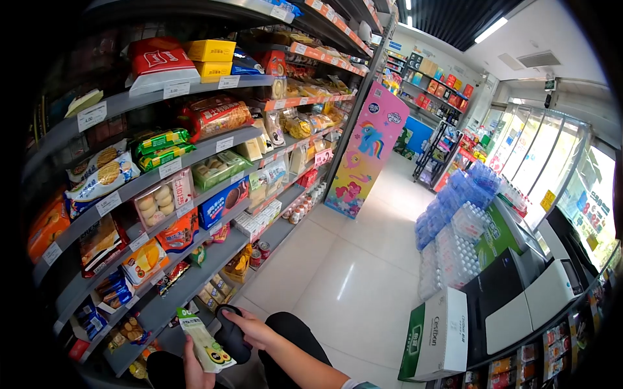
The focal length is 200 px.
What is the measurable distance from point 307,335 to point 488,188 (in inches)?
65.78

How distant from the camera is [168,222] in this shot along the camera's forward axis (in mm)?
348

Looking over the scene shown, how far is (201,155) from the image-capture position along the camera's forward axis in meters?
0.353

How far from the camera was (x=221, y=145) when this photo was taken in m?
0.399

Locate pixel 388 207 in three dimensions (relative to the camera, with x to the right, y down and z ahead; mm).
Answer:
(767, 155, 2361)

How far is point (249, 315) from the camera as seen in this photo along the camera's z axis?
38.1 centimetres

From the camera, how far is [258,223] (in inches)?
33.85

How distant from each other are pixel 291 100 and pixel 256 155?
0.700 ft

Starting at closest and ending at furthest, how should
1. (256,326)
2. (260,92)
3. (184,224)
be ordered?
1. (256,326)
2. (184,224)
3. (260,92)

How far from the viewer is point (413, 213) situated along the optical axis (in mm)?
2332

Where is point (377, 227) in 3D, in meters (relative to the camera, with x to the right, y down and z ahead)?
(0.496, 0.313, 1.870)

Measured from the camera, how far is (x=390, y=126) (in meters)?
1.292

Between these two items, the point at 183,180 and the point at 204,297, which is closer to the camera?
the point at 183,180

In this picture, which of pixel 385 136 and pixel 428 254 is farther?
pixel 428 254

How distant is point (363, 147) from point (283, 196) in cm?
70.1

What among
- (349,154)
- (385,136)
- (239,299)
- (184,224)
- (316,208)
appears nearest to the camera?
(184,224)

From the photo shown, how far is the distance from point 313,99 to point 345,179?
0.972 metres

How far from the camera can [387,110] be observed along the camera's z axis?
1.247 meters

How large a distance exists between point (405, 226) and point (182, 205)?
2038mm

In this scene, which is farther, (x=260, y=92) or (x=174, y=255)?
(x=260, y=92)

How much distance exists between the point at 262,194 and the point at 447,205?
1553 millimetres

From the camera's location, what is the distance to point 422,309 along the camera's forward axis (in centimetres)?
105.4

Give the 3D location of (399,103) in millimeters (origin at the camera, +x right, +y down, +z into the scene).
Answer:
(502, -628, 1194)
